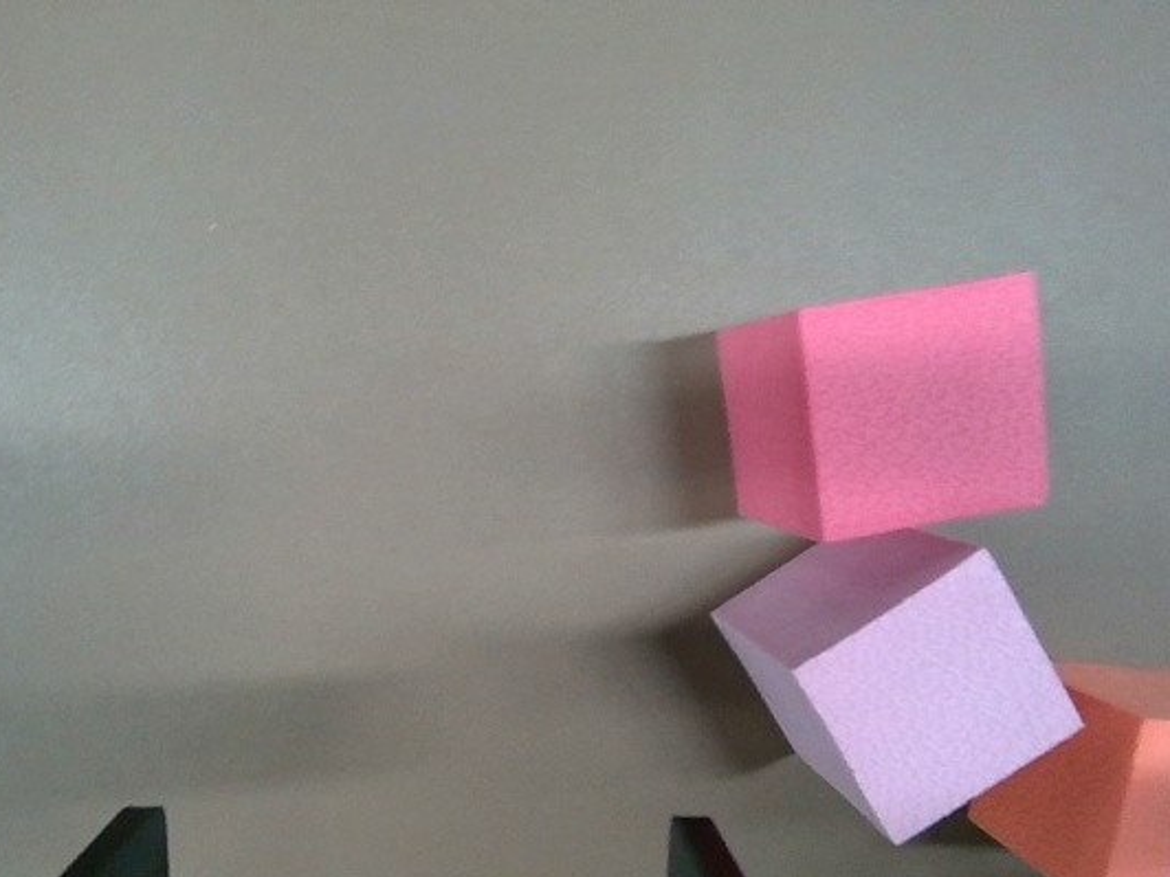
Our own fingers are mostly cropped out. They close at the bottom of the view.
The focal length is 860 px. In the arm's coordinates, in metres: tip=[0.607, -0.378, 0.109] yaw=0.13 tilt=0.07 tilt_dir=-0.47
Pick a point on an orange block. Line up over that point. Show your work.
Orange block: pixel (1085, 812)
Where the gripper would land: (421, 684)
Error right in the image ≈ 0.195 m
Error up in the image ≈ -0.031 m
Image right, in the arm's axes = (cos(yaw), sin(yaw)) = (cos(0.13), sin(0.13)) = (0.992, 0.130)
Image up, in the arm's axes = (-sin(yaw), cos(yaw)) = (-0.130, 0.992)
Move = error right × image right + error up × image up = 0.195 × (0.992, 0.130) + (-0.031) × (-0.130, 0.992) = (0.197, -0.005) m
New position = tip + move = (0.607, -0.378) + (0.197, -0.005) = (0.804, -0.383) m
Distance to move = √(0.197² + (-0.005)²) = 0.197 m
Lined up before moving (within 0.02 m)? 0.197 ≥ 0.02, so no
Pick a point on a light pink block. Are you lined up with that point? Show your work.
Light pink block: pixel (885, 412)
Where the gripper would land: (421, 684)
Error right in the image ≈ 0.118 m
Error up in the image ≈ 0.085 m
Image right, in the arm's axes = (cos(yaw), sin(yaw)) = (cos(0.13), sin(0.13)) = (0.992, 0.130)
Image up, in the arm's axes = (-sin(yaw), cos(yaw)) = (-0.130, 0.992)
Move = error right × image right + error up × image up = 0.118 × (0.992, 0.130) + 0.085 × (-0.130, 0.992) = (0.106, 0.100) m
New position = tip + move = (0.607, -0.378) + (0.106, 0.100) = (0.713, -0.278) m
Distance to move = √(0.106² + 0.100²) = 0.146 m
Lined up (within 0.02 m)? 0.146 ≥ 0.02, so no
